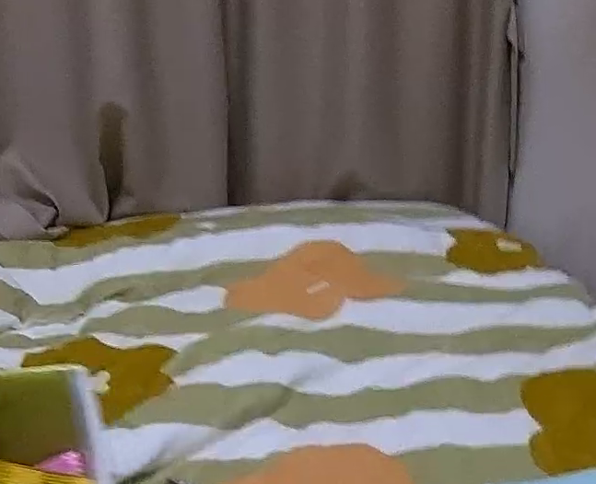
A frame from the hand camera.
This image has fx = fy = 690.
From the look of it, pixel column 80, row 108 is 1.30 m from the camera.
The 3D distance between pixel column 122, row 91 and pixel column 474, row 100 comes to 0.78 m.
Pixel column 60, row 100 is at a depth of 1.28 m.
